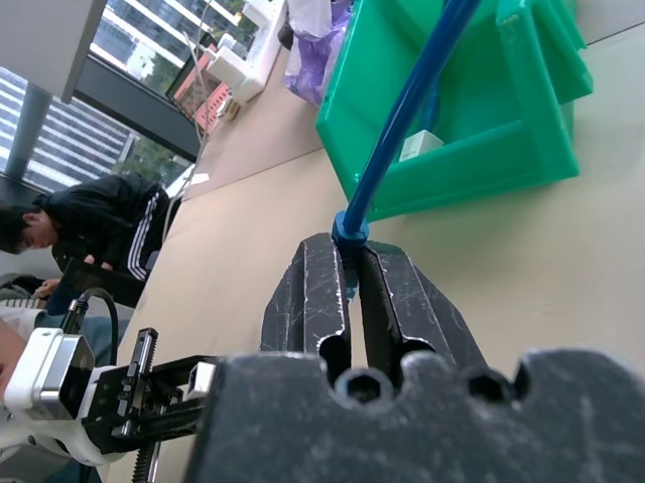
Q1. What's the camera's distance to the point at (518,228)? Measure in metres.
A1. It's roughly 0.189 metres from the lens.

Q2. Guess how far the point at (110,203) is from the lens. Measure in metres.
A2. Around 1.440 metres.

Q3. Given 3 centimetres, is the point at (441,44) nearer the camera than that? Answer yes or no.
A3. No

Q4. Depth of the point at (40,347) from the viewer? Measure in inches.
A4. That's 9.7 inches.

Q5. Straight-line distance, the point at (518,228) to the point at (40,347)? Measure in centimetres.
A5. Just about 28.6 centimetres.

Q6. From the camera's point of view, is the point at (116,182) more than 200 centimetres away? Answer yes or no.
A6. No

